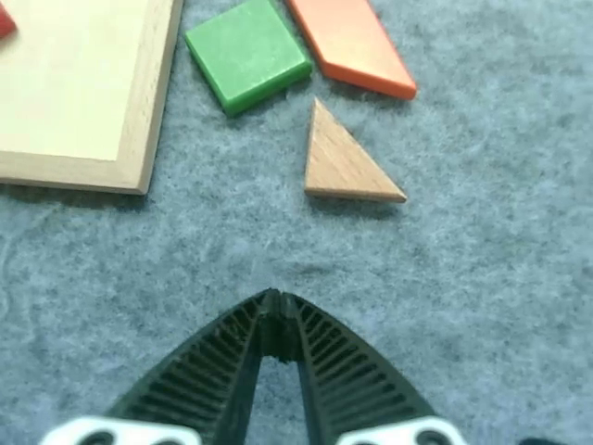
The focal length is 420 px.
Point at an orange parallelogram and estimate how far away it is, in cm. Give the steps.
Pixel: (350, 42)
Edges: (321, 65), (385, 29)
Span in the image = sqrt((385 - 321)^2 + (65 - 29)^2) = 73 px
Actual span: about 2.7 cm
Distance from the camera = focal length * actual span / span in the image = 420 * 2.7 / 73 = 15.5 cm
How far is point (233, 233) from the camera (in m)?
0.15
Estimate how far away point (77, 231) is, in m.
0.15
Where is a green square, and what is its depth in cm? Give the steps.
Pixel: (247, 55)
Edges: (205, 76), (289, 32)
Span in the image = sqrt((289 - 205)^2 + (76 - 32)^2) = 95 px
Actual span: about 3.5 cm
Distance from the camera = focal length * actual span / span in the image = 420 * 3.5 / 95 = 15.5 cm
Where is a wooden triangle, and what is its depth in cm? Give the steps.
Pixel: (343, 171)
Edges: (311, 195), (361, 148)
Span in the image = sqrt((361 - 311)^2 + (195 - 148)^2) = 69 px
Actual span: about 2.4 cm
Distance from the camera = focal length * actual span / span in the image = 420 * 2.4 / 69 = 14.6 cm
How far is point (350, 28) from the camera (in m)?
0.16
